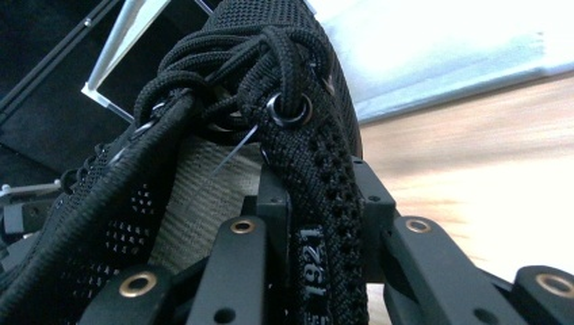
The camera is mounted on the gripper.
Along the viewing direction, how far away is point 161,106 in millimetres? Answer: 92
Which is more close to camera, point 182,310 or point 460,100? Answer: point 182,310
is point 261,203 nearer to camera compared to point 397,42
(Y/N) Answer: Y
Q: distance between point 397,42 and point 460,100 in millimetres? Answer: 118
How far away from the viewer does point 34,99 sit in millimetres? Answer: 1045
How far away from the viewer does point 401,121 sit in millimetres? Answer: 232
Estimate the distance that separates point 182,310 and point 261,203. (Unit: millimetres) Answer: 30
